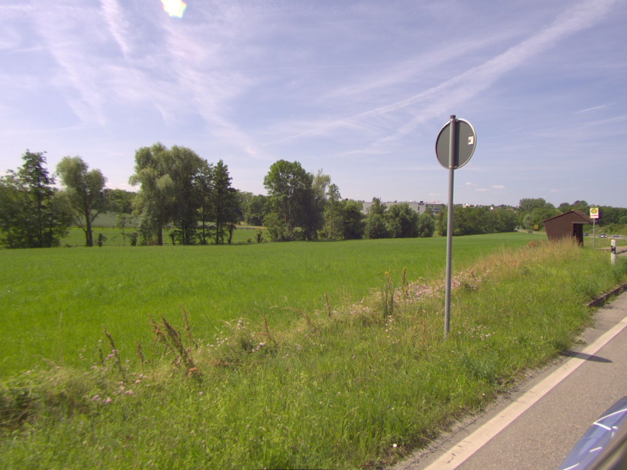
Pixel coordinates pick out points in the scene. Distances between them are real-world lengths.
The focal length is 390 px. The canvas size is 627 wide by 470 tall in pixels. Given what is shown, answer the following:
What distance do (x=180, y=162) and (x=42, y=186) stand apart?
23.6 meters

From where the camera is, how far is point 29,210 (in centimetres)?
5958

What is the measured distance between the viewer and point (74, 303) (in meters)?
9.57

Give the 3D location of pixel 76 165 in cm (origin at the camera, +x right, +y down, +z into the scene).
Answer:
(-3942, -1110, 6243)

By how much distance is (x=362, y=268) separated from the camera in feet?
66.3

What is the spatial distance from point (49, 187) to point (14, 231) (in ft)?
29.6

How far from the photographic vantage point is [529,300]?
698 centimetres

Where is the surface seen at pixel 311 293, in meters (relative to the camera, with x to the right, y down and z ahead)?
(-0.08, 1.75, 12.19)

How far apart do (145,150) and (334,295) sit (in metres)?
71.4

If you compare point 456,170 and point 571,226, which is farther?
point 571,226

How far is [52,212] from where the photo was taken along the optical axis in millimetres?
64453

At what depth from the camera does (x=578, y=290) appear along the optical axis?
26.8 feet

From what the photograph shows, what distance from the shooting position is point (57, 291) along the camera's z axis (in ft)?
38.6

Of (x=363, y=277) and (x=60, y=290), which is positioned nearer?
(x=60, y=290)

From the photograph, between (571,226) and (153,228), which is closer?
(571,226)

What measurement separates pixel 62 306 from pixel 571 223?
34177 millimetres

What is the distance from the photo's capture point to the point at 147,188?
73.1 meters

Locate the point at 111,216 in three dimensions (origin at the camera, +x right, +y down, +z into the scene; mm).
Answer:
(-33768, -2896, 63337)

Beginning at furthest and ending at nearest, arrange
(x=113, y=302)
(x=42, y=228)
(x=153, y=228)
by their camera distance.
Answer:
(x=153, y=228), (x=42, y=228), (x=113, y=302)

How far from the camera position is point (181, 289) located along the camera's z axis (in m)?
12.4

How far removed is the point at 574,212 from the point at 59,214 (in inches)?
2799

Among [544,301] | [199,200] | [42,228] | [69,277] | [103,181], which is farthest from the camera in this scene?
[199,200]

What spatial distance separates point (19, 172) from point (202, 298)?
66.0m
